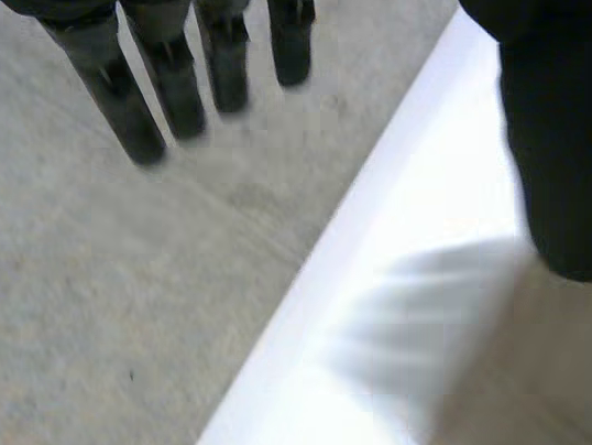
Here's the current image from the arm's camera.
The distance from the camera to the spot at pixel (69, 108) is 488 millimetres.
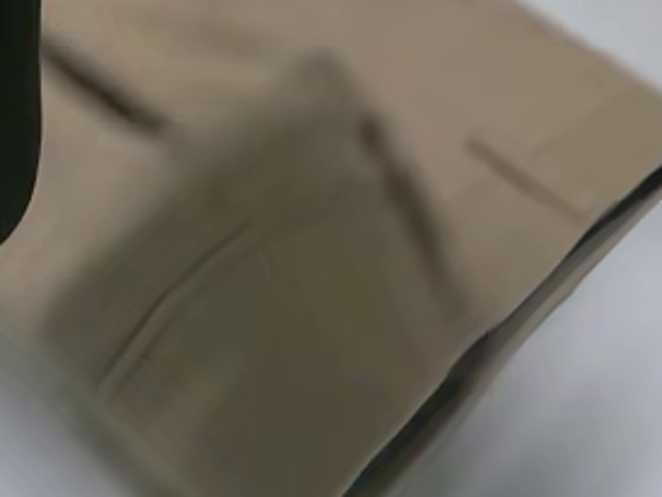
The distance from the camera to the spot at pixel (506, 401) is 285 millimetres.
